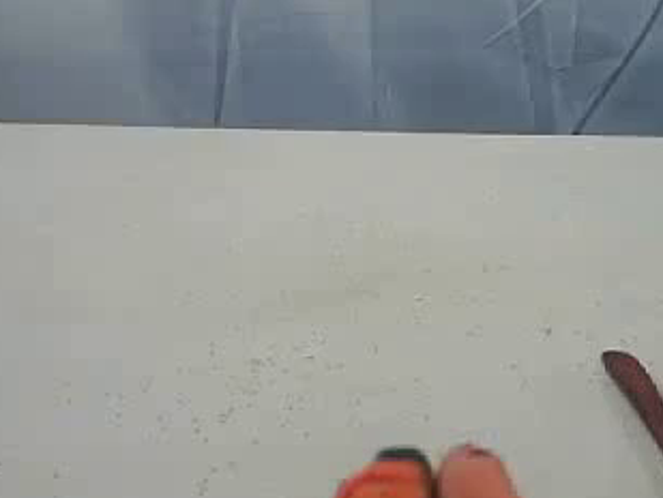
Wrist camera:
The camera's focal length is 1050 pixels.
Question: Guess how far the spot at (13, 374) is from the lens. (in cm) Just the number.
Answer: 46.7

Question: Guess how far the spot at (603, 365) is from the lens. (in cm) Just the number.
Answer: 45.6

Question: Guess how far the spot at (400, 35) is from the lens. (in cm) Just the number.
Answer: 76.6

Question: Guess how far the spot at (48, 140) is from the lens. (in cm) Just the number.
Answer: 68.1

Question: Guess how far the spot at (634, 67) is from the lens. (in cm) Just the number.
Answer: 77.1

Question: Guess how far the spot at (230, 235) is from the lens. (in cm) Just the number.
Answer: 56.9

